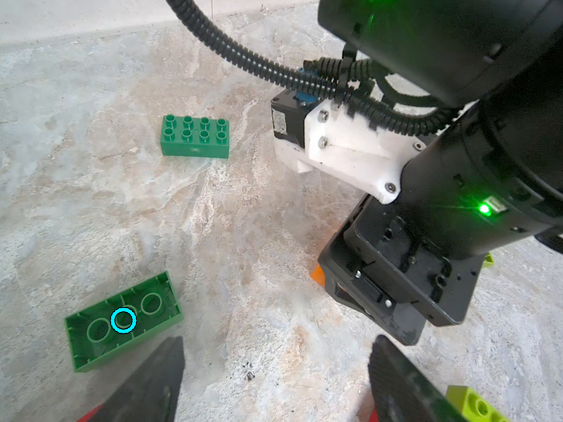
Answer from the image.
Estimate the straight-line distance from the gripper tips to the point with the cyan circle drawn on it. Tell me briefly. 0.133 metres in a straight line.
